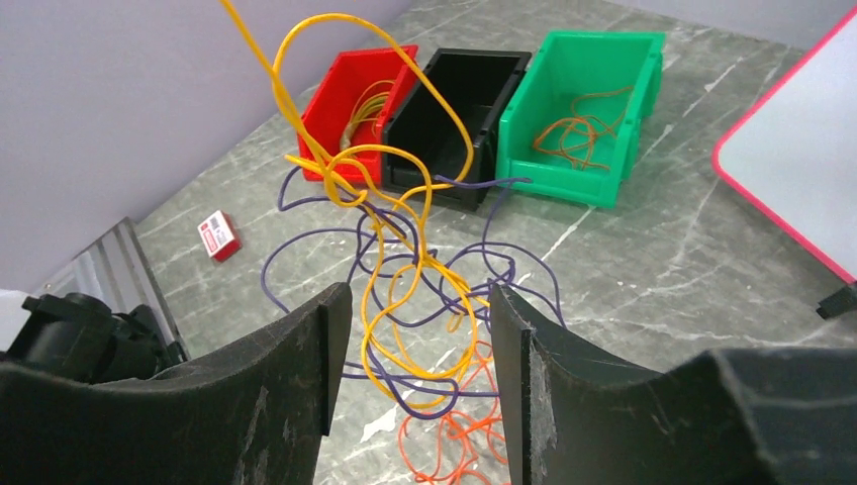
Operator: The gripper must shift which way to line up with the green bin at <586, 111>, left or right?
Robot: Right for the green bin at <586, 111>.
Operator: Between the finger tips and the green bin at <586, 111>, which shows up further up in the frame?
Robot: The green bin at <586, 111> is further up in the frame.
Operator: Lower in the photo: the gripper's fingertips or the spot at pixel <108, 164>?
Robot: The gripper's fingertips are lower in the photo.
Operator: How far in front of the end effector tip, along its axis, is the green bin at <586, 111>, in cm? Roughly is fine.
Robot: Roughly 36 cm ahead of the tips.
